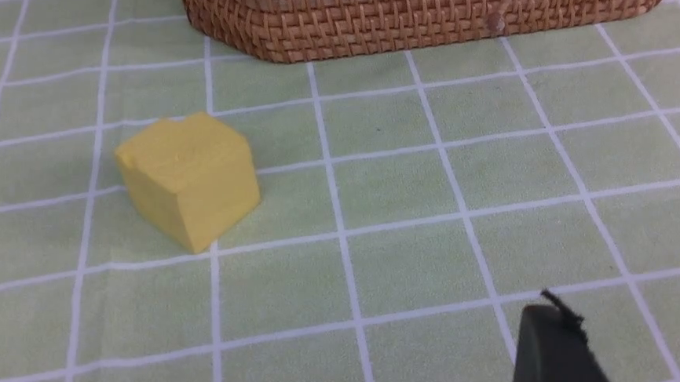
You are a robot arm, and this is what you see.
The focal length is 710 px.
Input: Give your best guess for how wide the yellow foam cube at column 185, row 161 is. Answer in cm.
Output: About 5.0 cm across.
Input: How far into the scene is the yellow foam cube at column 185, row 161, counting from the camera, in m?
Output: Approximately 0.247 m.
